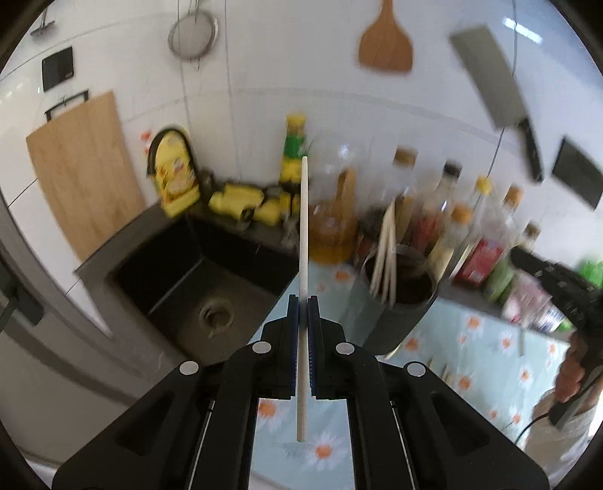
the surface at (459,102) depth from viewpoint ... 26.8 cm
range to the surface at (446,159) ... 34.7 cm
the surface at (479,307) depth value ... 38.7 cm
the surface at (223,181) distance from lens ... 66.6 cm
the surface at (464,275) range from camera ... 40.4 cm
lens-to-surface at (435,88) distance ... 27.7 cm
